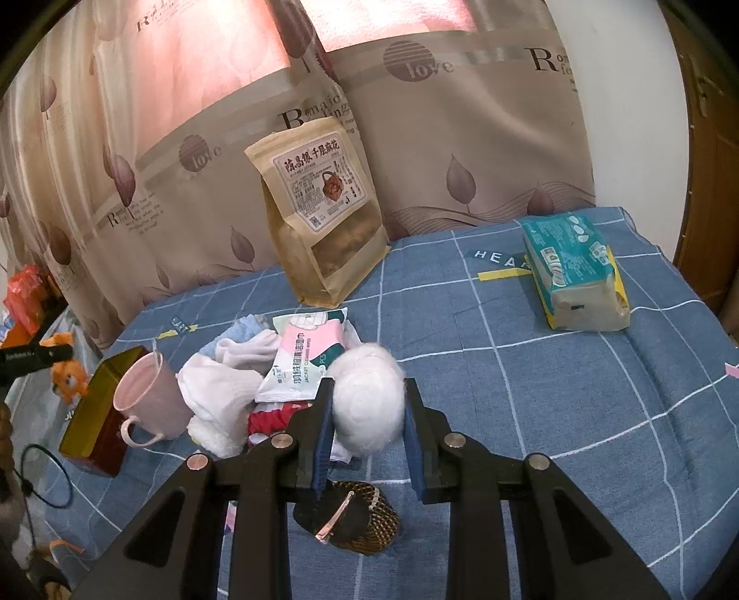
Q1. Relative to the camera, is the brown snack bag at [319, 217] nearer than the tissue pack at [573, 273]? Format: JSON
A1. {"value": false}

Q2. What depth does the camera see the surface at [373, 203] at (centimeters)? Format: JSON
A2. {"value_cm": 43.6}

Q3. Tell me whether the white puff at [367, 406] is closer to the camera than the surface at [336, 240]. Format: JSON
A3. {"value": true}

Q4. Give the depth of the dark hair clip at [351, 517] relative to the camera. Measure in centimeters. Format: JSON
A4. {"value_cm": 15.8}

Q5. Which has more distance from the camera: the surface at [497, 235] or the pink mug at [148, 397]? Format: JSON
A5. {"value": "surface at [497, 235]"}

